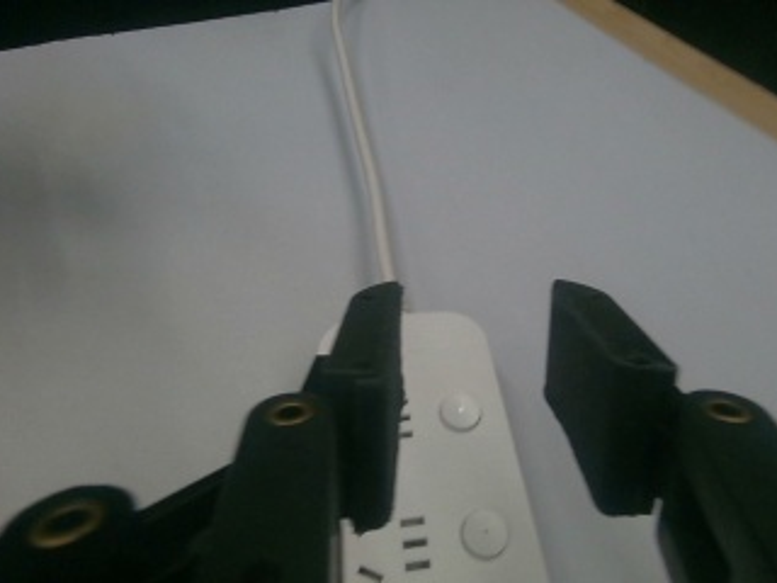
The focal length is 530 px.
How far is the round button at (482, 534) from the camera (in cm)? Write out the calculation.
True size: about 1.4 cm
Edge pixels: (462, 534), (506, 534)
Apparent size = 506 - 462 = 44 px
Depth = focal length * true size / apparent size = 530 * 1.4 / 44 = 16.9 cm
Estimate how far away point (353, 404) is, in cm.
7.3
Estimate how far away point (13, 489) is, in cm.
19.2
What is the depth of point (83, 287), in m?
0.25
